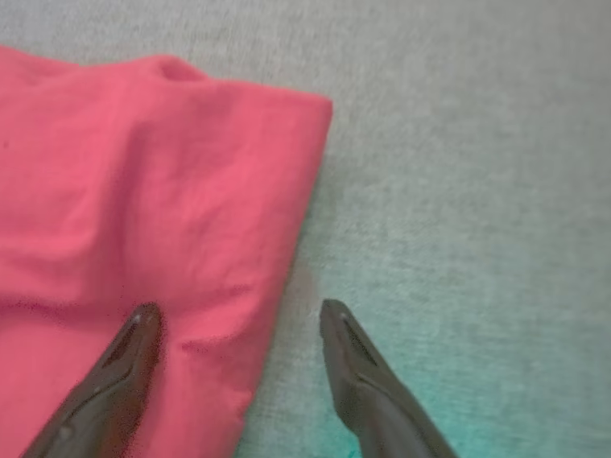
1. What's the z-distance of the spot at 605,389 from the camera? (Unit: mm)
105 millimetres.
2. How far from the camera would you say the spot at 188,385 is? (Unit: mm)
84 millimetres.
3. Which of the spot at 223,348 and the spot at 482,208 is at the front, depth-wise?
The spot at 223,348.
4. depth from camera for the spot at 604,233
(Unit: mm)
126 millimetres.
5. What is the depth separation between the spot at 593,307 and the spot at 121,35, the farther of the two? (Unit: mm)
52 millimetres.
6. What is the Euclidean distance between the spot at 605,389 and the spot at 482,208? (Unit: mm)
56 millimetres.
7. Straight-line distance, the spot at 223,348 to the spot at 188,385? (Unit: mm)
12 millimetres.
